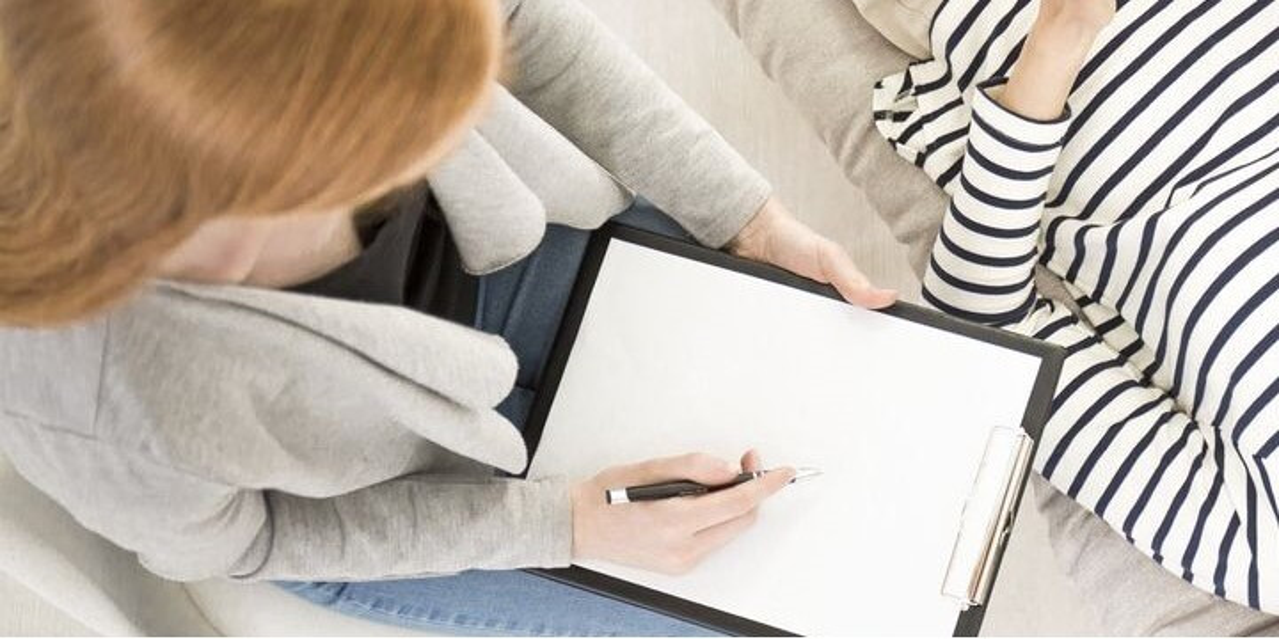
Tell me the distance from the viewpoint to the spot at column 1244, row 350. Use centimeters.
117.1cm
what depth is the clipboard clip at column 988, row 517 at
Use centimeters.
114.0cm
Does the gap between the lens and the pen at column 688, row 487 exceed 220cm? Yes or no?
no
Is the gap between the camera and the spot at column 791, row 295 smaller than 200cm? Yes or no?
yes
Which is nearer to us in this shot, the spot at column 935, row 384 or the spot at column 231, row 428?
the spot at column 231, row 428
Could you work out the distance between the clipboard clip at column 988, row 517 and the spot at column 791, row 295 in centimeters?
19.2cm
